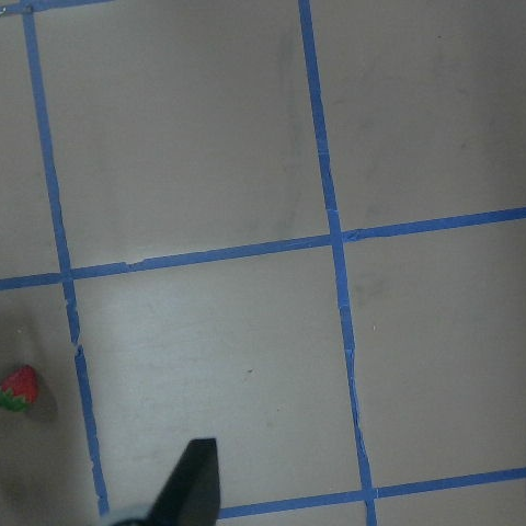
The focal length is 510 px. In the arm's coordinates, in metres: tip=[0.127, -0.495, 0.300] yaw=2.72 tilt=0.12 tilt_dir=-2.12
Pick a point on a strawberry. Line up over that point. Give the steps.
Strawberry: at (16, 393)
Going straight down, the gripper lands at: (344, 331)
Error right in the picture: about -0.281 m
Error up in the picture: about -0.044 m
Picture right, in the arm's axes = (cos(yaw), sin(yaw)) = (cos(2.72), sin(2.72)) = (-0.912, 0.409)
Picture up, in the arm's axes = (-sin(yaw), cos(yaw)) = (-0.409, -0.912)
Move = error right * picture right + error up * picture up = -0.281 * (-0.912, 0.409) + (-0.044) * (-0.409, -0.912) = (0.274, -0.075) m
Target = tip + move = (0.127, -0.495) + (0.274, -0.075) = (0.401, -0.570) m
Length of the move = sqrt(0.274^2 + (-0.075)^2) = 0.284 m
Lined up to begin with (within 0.02 m)? 0.284 >= 0.02, so no
